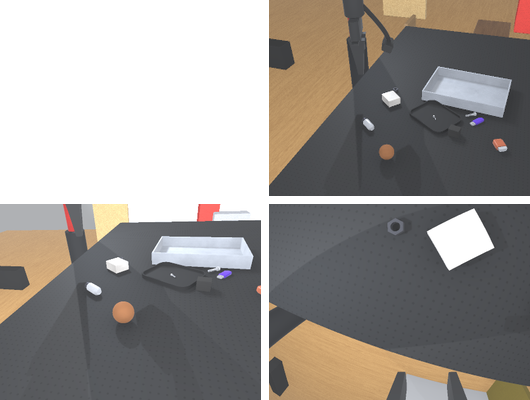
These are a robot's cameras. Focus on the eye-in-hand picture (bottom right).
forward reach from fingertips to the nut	3.8 inches
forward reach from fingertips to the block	3.0 inches
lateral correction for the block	1.2 inches right
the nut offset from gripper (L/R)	1.4 inches left
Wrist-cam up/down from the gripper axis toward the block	Up
